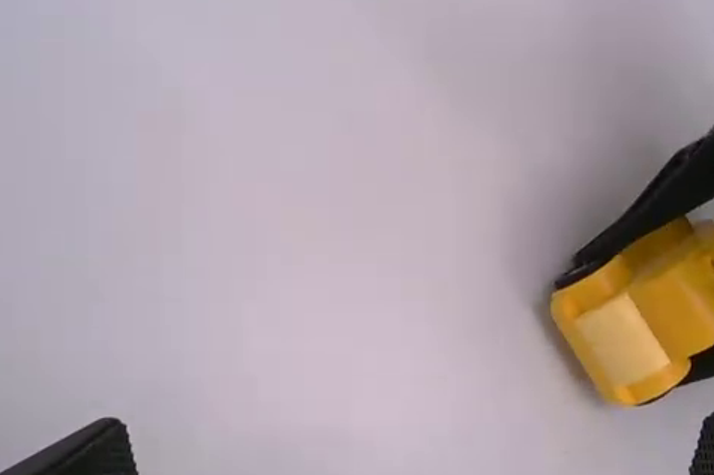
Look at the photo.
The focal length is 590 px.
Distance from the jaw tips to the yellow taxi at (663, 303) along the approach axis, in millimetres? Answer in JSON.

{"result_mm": 117}

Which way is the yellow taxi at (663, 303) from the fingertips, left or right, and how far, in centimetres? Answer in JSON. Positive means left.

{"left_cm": -9.4}

